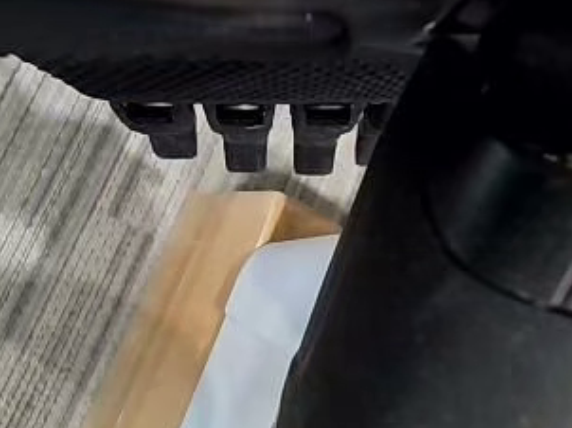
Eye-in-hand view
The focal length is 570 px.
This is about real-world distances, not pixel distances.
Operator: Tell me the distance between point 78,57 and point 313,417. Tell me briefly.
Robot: Close to 5.4 centimeters.
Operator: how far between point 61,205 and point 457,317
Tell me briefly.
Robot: Around 52.0 centimeters, point to point.
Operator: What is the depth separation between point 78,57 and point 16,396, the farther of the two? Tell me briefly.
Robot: by 45.2 centimeters
